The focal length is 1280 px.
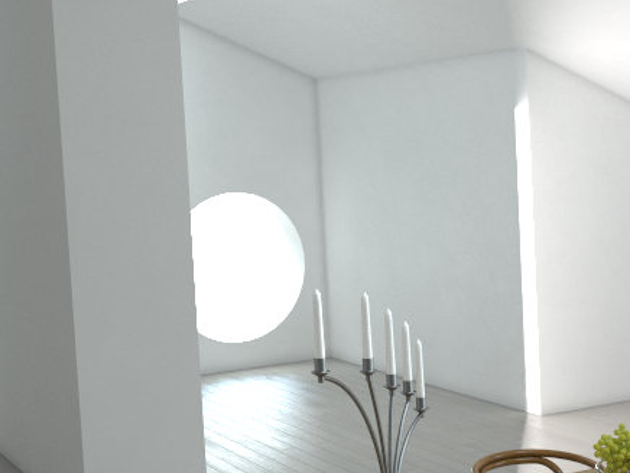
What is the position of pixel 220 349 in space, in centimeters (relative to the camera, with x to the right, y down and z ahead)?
(-86, 102, 1165)

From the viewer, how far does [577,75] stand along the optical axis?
9.16m

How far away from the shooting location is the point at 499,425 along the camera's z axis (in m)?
8.90

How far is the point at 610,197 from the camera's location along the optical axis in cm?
933

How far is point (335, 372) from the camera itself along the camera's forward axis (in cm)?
1131

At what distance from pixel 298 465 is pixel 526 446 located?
1.49m

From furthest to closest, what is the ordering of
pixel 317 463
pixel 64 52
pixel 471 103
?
1. pixel 471 103
2. pixel 317 463
3. pixel 64 52

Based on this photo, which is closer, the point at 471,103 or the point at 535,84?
the point at 535,84

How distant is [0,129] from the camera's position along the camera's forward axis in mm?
8133

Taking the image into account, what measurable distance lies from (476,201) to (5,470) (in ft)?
12.8

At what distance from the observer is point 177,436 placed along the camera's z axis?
7.22 m

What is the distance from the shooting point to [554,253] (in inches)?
360

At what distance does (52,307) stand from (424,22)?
3.48 m

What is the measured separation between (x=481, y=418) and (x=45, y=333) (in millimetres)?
3296

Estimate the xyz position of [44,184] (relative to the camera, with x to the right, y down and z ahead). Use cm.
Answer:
(-153, -29, 727)

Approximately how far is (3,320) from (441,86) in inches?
149

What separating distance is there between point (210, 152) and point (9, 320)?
3.57 m

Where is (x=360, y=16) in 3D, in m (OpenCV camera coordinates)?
(0.34, -1.63, 9.50)

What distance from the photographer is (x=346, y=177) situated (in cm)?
1156

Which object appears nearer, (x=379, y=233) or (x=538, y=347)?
(x=538, y=347)

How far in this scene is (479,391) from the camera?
9855 mm

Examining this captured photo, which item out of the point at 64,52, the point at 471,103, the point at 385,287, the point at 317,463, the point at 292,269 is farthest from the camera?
the point at 292,269
